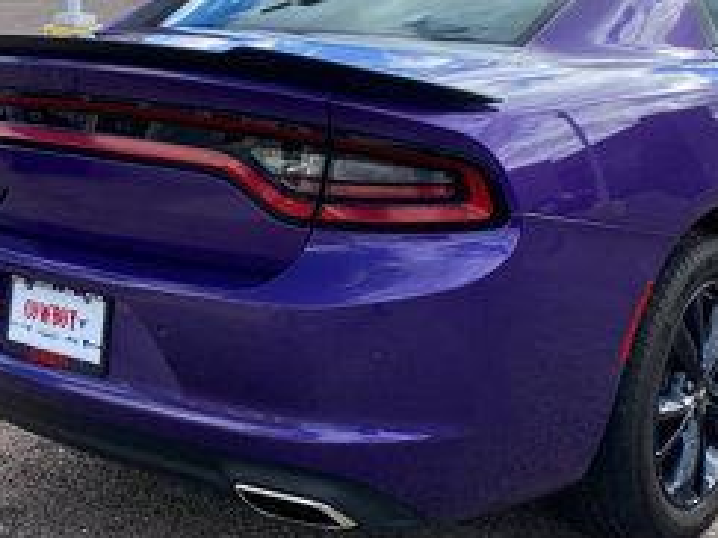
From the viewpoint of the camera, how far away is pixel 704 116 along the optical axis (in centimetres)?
287

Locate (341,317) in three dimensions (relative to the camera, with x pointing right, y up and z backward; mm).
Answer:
(-29, -86, -2307)

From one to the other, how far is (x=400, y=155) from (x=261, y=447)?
0.59m

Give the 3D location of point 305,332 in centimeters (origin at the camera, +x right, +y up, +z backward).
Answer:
(-9, -11, -232)

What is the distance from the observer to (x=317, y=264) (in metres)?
2.35

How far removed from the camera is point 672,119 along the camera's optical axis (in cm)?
277

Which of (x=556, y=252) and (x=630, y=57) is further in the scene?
(x=630, y=57)

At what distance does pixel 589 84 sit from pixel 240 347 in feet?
3.01

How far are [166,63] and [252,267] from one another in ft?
1.39

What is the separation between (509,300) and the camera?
2366 millimetres

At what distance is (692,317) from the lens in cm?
298

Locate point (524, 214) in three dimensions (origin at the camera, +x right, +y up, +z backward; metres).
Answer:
(0.31, 0.10, -2.37)

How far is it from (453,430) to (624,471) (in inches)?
22.7

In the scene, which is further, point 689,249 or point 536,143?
point 689,249

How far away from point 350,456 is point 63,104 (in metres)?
0.95

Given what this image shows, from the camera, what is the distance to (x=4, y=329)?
2.83 meters

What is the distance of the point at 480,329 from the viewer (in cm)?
234

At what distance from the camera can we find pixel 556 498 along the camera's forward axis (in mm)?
3010

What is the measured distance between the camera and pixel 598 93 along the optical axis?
2656 millimetres

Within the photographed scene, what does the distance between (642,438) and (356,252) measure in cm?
87

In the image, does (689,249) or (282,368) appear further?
(689,249)
